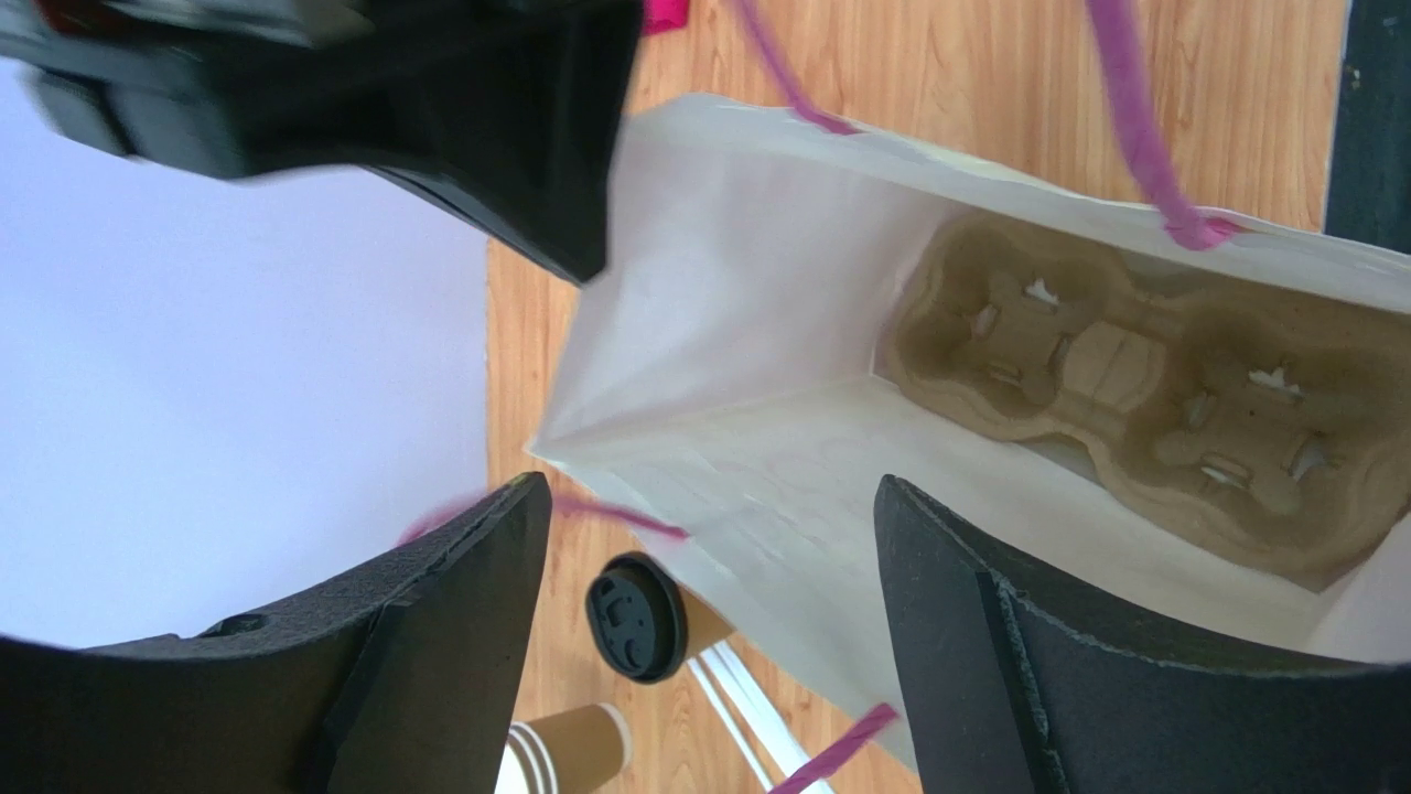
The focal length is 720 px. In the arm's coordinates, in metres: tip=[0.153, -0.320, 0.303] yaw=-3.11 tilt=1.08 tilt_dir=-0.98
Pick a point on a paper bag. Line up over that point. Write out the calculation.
Paper bag: pixel (728, 422)
Going straight down, the gripper lands at: (1089, 438)
Gap right in the picture: about -0.103 m
Gap up in the picture: about 0.006 m
Picture right, in the arm's axes = (cos(yaw), sin(yaw)) = (cos(-3.11), sin(-3.11)) = (-1.000, -0.032)
Picture up, in the arm's axes = (-sin(yaw), cos(yaw)) = (0.032, -1.000)
Move = gap right * picture right + gap up * picture up = -0.103 * (-1.000, -0.032) + 0.006 * (0.032, -1.000) = (0.103, -0.003) m
New position = tip + move = (0.153, -0.320) + (0.103, -0.003) = (0.256, -0.323) m
Length of the move = sqrt(0.103^2 + (-0.003)^2) = 0.103 m
Lined up before moving (within 0.02 m)? 0.103 >= 0.02, so no
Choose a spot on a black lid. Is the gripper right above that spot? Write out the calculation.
Black lid: pixel (634, 597)
Going straight down, the gripper lands at: (1089, 438)
Gap right in the picture: about -0.261 m
Gap up in the picture: about -0.119 m
Picture right, in the arm's axes = (cos(yaw), sin(yaw)) = (cos(-3.11), sin(-3.11)) = (-1.000, -0.032)
Picture up, in the arm's axes = (-sin(yaw), cos(yaw)) = (0.032, -1.000)
Move = gap right * picture right + gap up * picture up = -0.261 * (-1.000, -0.032) + (-0.119) * (0.032, -1.000) = (0.257, 0.127) m
New position = tip + move = (0.153, -0.320) + (0.257, 0.127) = (0.410, -0.193) m
Length of the move = sqrt(0.257^2 + 0.127^2) = 0.287 m
Lined up (within 0.02 m)? 0.287 >= 0.02, so no
